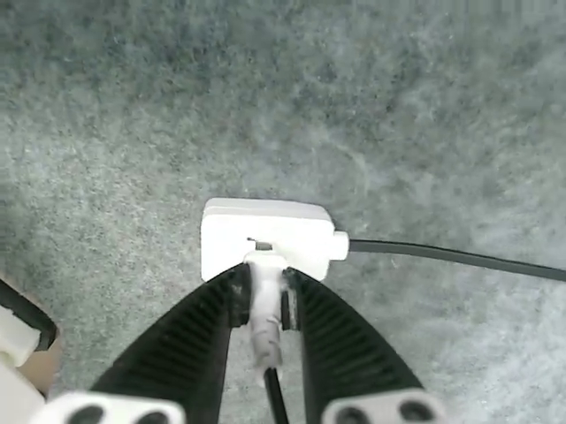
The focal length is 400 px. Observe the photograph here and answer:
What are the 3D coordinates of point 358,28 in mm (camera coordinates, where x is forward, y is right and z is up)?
(136, 23, 63)

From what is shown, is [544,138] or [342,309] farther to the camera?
[544,138]

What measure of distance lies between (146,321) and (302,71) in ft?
0.434

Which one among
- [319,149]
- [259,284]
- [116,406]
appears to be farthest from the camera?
[319,149]

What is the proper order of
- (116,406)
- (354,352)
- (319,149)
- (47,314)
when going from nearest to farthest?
(116,406)
(354,352)
(319,149)
(47,314)

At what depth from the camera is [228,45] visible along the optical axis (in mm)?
137

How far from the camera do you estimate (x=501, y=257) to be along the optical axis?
6.99 inches

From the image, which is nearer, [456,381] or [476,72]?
[476,72]

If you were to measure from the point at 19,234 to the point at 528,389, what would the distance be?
0.854 feet

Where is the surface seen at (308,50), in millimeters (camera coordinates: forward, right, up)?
(139, 6, 56)

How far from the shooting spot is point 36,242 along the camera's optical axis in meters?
0.167

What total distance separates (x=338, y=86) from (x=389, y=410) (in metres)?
0.108

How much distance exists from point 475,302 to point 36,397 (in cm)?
20.6

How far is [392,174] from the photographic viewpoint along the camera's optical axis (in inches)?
6.26

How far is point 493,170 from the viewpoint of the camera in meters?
0.160

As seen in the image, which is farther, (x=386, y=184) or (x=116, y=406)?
(x=386, y=184)

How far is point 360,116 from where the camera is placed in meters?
0.149

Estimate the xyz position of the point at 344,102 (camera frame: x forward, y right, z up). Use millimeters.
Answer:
(146, 20, 40)

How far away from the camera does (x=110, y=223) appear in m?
0.165

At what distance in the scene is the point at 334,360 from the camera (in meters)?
0.091

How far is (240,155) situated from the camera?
0.154m

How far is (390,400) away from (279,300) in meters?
0.056
